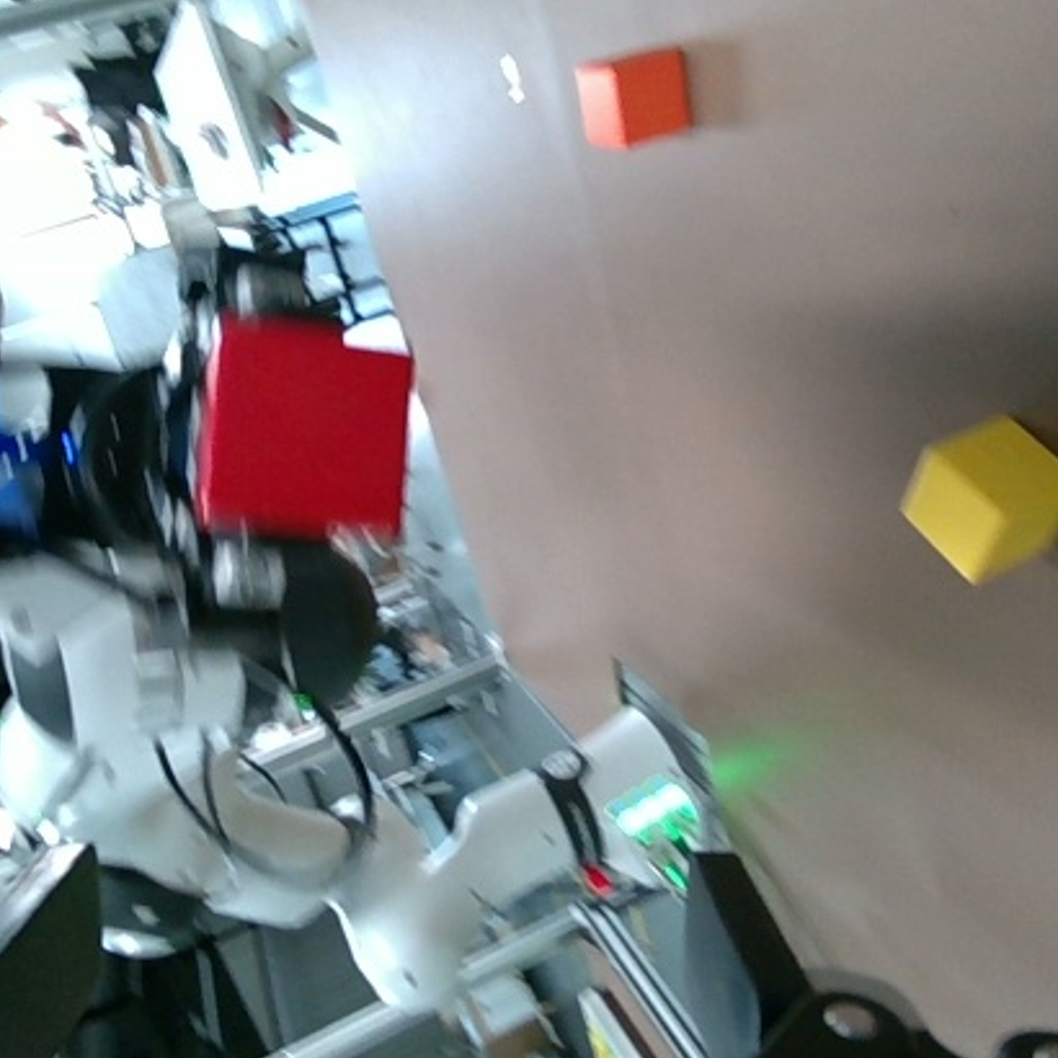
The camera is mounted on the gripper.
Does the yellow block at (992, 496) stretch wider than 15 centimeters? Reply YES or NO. NO
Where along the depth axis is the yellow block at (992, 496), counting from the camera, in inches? Roughly 17.7 inches from the viewpoint.
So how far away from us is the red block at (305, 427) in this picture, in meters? Looks like 0.259 meters.
